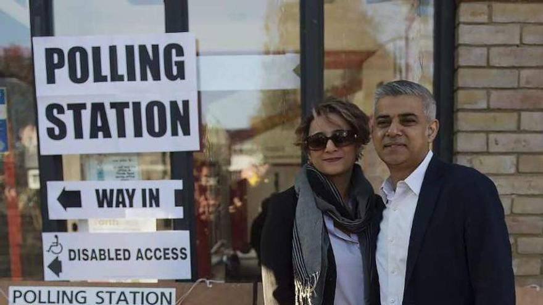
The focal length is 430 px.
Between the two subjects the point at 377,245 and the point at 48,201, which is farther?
the point at 48,201

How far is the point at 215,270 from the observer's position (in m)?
2.86

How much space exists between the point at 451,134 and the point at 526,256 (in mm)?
735

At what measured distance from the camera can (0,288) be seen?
2.40 metres

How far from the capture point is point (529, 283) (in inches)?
88.1

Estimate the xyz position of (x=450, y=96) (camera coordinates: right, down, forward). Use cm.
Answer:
(98, -31, 233)

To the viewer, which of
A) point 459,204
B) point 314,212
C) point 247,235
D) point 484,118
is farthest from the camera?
point 247,235

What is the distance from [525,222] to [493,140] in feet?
1.53

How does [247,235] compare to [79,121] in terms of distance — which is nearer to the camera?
[79,121]

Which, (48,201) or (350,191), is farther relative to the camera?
(48,201)

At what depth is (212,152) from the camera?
9.46ft

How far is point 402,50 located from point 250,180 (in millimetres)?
1371

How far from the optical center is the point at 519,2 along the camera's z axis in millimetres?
2182

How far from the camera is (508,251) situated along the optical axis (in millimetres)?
1237

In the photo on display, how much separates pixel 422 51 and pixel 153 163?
1716mm

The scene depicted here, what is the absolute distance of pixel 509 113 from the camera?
7.23 ft

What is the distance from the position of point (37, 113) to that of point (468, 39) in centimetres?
237

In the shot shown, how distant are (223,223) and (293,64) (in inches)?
48.0

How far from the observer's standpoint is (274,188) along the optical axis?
120 inches

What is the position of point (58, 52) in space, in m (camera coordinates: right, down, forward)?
(-1.19, -0.56, 2.37)

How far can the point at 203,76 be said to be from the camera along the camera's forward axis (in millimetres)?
2588

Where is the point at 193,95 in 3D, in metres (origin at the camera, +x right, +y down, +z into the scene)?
(-0.44, -0.32, 2.39)

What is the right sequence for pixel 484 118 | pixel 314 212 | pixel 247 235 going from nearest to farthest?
pixel 314 212 < pixel 484 118 < pixel 247 235
